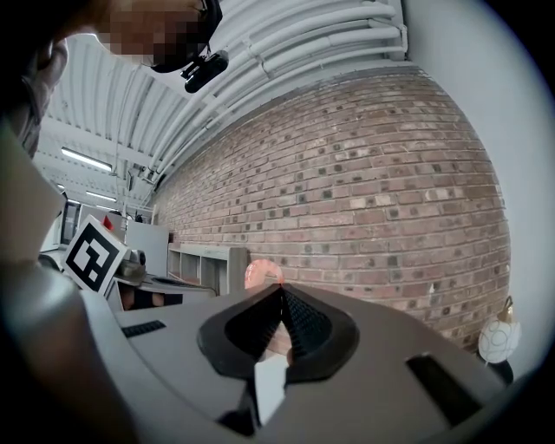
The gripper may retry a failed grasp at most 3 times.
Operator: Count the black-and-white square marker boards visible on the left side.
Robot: There is one marker board.
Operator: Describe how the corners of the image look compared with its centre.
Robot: The corners are dark, while the centre is much brighter.
Operator: Say the depth of the spot at pixel (372, 238). Tell me briefly.
Robot: 43.4 centimeters from the camera.
Operator: Distance between the spot located at (261, 275) and the spot at pixel (254, 175) please
Tell me briefly.
Robot: 74.9 centimeters
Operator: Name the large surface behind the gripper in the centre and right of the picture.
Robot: A brick wall
Operator: At what distance from the camera does the spot at pixel (311, 194) appear? Answer in a sentence.
Robot: I'd say 57.9 centimeters.
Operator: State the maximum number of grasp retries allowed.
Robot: 3 retries
Operator: nearer the camera? the spot at pixel (383, 148) or the spot located at (261, 275)
Answer in a sentence.
Robot: The spot located at (261, 275) is nearer.
